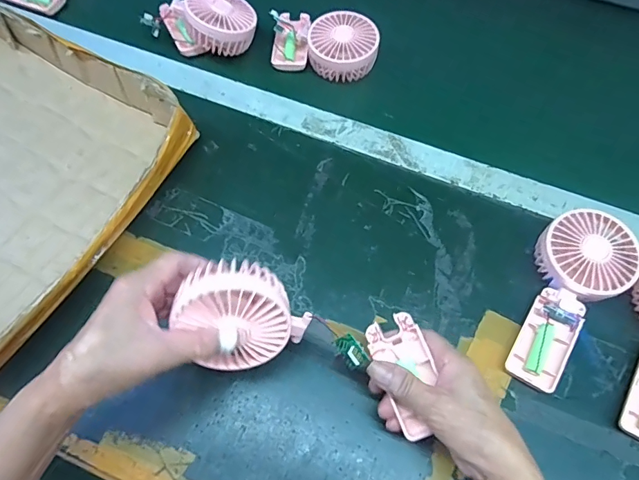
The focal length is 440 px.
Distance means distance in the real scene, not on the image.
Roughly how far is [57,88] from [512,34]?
0.71m

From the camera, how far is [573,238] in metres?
0.42

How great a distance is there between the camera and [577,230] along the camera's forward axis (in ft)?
1.40

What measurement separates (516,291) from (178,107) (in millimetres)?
391

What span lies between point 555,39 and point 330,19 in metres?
0.43

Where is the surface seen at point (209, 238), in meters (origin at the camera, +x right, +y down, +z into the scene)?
(-0.115, -0.001, 0.462)

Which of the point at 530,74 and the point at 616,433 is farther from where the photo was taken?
the point at 530,74

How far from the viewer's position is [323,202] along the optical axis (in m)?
0.49

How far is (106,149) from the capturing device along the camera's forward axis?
512 mm

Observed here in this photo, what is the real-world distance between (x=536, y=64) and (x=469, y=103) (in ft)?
0.40

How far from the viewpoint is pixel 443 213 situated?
19.03 inches

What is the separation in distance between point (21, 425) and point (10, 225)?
0.896ft

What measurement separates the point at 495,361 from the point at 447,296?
0.07 m

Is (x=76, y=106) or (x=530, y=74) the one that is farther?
(x=530, y=74)

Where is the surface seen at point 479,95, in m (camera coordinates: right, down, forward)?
(0.298, -0.267, 0.826)

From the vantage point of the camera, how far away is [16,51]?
0.56 m

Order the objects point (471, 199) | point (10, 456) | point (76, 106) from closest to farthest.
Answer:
point (10, 456)
point (471, 199)
point (76, 106)

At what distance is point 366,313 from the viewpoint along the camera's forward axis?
0.42 meters

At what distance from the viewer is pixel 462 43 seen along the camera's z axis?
79.7cm

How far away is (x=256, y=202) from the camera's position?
485 millimetres

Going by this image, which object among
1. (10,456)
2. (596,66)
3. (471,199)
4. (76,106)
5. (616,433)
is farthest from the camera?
(596,66)

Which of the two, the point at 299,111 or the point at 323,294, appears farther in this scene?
the point at 299,111

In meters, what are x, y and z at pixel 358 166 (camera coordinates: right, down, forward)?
(0.045, -0.083, 0.508)
